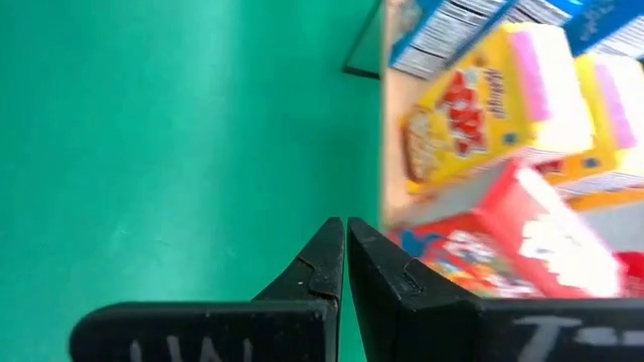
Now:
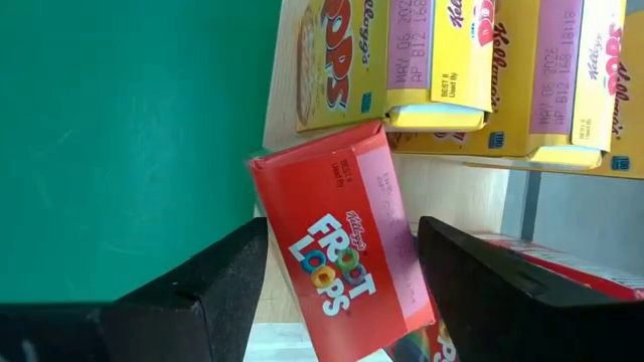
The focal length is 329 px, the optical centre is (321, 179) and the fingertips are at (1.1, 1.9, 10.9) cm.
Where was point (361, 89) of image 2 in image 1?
[500, 134]
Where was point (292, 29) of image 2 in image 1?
[392, 126]
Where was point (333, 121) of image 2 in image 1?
[469, 164]
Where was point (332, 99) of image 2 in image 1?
[464, 150]
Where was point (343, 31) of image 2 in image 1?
[470, 107]
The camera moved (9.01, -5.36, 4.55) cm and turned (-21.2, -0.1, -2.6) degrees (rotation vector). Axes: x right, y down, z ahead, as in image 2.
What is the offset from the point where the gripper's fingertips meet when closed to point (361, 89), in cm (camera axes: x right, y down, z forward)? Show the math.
In image 1: (500, 134)
Lens distortion: small
With the camera's turn undone = (500, 134) rotated by (21.2, 0.1, 2.6) degrees = (529, 7)
Shift in x = 529 - 361 = 168 px
Pixels from centre = 529 - 321 = 208 px
Depth = (focal length × move right - pixels from centre × move ahead) / shift = (329 × 9.01 - 208 × 4.55) / 168 = (2964.29 - 946.4) / 168 = 2017.89 / 168 = 12.0 cm
Right of the camera = (x - centre x) × depth / focal length = (361 - 321) × 12.0 / 329 = 1.5 cm
Down from the camera = (y - centre y) × depth / focal length = (89 - 179) × 12.0 / 329 = -3.3 cm
Offset = (right, down, depth) - fingertips = (1.5, -3.3, 12.0) - (1.1, 1.9, 10.9) = (0.4, -5.2, 1.1) cm
If I closed now, would that point be between the fingertips? no
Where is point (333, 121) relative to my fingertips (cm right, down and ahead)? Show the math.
In image 1: (469, 164)
Lens distortion: small
With the camera's turn undone = (469, 164) rotated by (21.2, 0.1, 2.6) degrees = (486, 42)
Shift in x = 486 - 333 = 153 px
Pixels from centre = 486 - 321 = 165 px
Depth = (focal length × move right - pixels from centre × move ahead) / shift = (329 × 9.01 - 165 × 4.55) / 153 = (2964.29 - 750.75) / 153 = 2213.54 / 153 = 14.5 cm
Right of the camera = (x - centre x) × depth / focal length = (333 - 321) × 14.5 / 329 = 0.5 cm
Down from the camera = (y - centre y) × depth / focal length = (121 - 179) × 14.5 / 329 = -2.6 cm
Offset = (right, down, depth) - fingertips = (0.5, -2.6, 14.5) - (1.1, 1.9, 10.9) = (-0.6, -4.5, 3.6) cm
If I closed now, would that point be between the fingertips? no
